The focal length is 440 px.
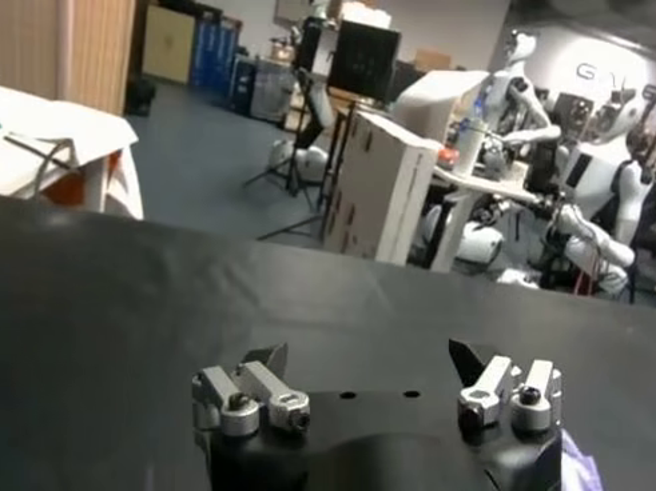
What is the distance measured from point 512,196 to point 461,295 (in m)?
1.011

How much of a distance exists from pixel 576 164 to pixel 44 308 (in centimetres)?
221.2

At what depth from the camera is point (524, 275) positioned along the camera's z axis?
2327 millimetres

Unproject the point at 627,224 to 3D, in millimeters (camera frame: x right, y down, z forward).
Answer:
(1326, -92, 1856)

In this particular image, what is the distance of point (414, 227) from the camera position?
1450mm

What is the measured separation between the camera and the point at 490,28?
20.793 ft

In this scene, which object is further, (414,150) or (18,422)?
(414,150)

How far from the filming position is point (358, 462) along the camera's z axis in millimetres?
139

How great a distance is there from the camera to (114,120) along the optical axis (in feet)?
3.455

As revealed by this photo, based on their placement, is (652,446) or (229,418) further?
(652,446)

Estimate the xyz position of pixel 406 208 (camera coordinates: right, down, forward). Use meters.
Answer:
(0.257, -0.118, 1.411)

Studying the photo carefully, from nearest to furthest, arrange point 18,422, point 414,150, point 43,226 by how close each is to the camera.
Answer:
point 18,422, point 43,226, point 414,150

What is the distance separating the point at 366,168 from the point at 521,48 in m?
1.854

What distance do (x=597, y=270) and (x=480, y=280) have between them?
1688mm

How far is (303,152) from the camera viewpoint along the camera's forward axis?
3.793 meters

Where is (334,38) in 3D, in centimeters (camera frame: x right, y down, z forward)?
(5.1, -144.3, 305.5)

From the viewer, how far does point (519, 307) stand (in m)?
0.644

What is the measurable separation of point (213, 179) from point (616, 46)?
5.540m

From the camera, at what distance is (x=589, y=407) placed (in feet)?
1.491

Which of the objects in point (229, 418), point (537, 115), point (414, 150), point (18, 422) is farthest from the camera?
point (537, 115)

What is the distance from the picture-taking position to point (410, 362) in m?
0.452

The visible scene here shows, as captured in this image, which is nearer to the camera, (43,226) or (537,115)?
(43,226)

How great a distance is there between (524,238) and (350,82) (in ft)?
8.555
